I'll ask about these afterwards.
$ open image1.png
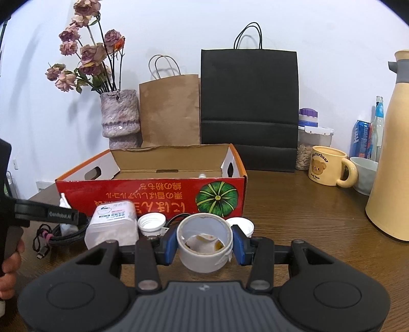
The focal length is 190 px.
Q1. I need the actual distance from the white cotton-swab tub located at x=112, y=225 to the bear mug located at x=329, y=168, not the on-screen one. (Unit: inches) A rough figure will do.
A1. 17

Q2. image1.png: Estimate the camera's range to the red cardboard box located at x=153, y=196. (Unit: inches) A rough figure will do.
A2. 10

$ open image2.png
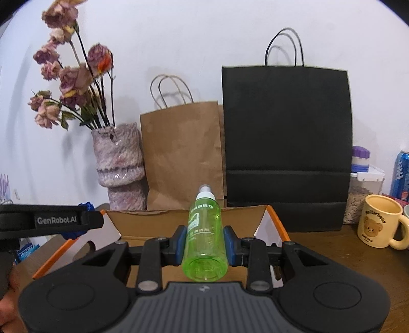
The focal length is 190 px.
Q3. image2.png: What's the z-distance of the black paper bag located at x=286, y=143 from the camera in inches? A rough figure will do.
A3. 12

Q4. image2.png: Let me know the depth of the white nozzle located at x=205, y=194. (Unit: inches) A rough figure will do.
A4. 7

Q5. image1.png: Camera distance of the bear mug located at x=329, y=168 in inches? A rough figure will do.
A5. 14

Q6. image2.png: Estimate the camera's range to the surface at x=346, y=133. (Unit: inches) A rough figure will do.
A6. 11

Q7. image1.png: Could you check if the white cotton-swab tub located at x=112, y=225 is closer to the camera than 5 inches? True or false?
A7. false

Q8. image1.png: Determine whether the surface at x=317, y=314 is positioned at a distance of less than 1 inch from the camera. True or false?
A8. false

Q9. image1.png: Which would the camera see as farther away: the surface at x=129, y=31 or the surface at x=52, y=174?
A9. surface at x=52, y=174

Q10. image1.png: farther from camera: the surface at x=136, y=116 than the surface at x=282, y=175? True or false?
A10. true

